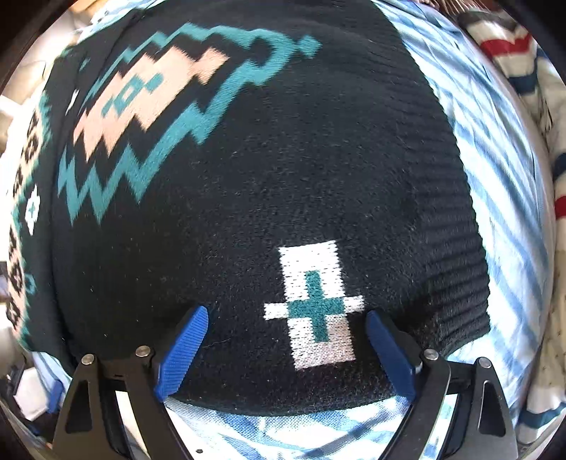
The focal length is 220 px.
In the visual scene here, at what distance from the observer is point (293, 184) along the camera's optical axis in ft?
0.368

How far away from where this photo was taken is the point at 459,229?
0.101 metres

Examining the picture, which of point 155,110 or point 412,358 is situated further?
point 155,110

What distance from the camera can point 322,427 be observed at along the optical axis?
93 mm

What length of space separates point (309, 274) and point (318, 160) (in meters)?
0.062

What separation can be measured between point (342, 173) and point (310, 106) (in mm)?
51

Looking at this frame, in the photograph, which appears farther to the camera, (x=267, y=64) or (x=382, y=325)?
(x=267, y=64)

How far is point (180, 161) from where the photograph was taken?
0.120 metres

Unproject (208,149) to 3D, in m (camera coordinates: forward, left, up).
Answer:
(0.120, 0.047, 0.059)

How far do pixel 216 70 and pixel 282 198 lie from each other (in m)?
0.133

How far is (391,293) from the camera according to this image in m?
0.100

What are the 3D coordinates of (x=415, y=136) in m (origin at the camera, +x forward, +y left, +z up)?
(0.110, -0.086, 0.071)

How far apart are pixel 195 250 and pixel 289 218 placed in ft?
0.175

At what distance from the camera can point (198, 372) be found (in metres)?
0.099

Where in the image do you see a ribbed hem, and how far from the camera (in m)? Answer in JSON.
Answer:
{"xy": [455, 268], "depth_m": 0.098}

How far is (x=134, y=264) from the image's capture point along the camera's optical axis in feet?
0.373

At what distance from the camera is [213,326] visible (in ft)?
0.340
